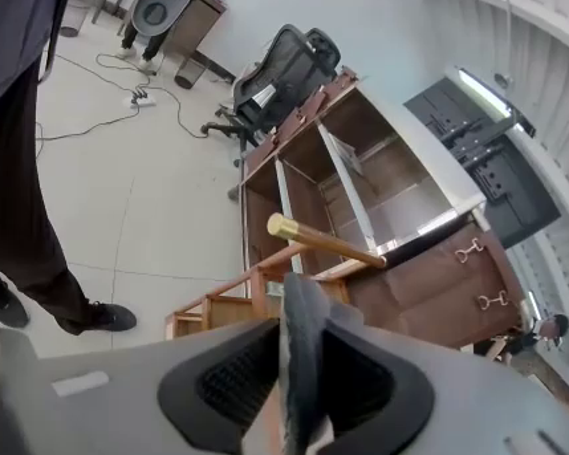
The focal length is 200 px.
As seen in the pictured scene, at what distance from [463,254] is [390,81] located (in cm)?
335.0

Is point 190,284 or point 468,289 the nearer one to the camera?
point 468,289

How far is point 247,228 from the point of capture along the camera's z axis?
1.068 meters

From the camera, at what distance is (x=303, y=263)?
2.558ft

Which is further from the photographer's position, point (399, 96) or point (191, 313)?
point (399, 96)

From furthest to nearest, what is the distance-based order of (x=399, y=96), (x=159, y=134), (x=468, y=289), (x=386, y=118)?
(x=399, y=96), (x=159, y=134), (x=386, y=118), (x=468, y=289)

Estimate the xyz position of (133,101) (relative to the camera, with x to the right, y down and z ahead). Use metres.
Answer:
(-1.009, -0.806, 1.017)

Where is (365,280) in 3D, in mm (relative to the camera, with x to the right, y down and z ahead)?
(224, 150, 525)

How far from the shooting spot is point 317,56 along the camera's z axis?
94.7 cm

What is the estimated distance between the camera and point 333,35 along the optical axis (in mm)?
1832

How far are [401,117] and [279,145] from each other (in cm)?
68.5

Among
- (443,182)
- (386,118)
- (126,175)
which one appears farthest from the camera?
(126,175)

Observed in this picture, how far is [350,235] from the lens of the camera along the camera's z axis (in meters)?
1.077

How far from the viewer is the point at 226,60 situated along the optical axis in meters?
1.920

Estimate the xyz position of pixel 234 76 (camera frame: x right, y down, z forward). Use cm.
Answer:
(-66.0, -187.1, 210.6)

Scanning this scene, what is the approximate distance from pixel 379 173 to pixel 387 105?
475 mm

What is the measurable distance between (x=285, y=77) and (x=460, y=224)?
4.133ft

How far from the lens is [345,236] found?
1.099 m

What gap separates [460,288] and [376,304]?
21.9cm

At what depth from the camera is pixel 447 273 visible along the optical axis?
380 millimetres

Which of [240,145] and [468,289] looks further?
[240,145]

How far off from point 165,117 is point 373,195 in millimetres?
1479

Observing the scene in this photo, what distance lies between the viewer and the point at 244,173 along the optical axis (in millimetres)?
1283
